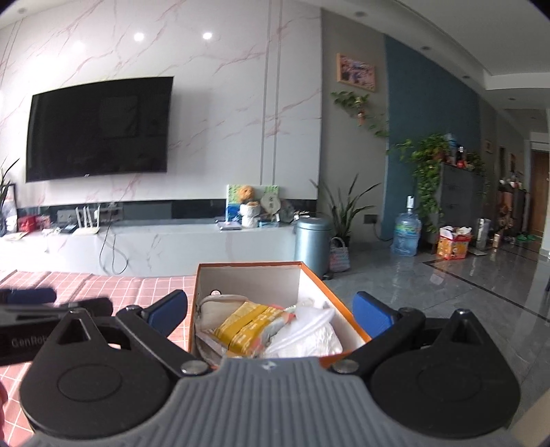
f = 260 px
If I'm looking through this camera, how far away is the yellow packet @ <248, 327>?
It's about 1.0 feet away.
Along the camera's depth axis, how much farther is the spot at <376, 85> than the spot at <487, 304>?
2.6 feet behind.
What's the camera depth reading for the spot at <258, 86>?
It's 5.7 feet away.
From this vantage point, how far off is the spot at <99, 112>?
It's roughly 4.4 feet from the lens.
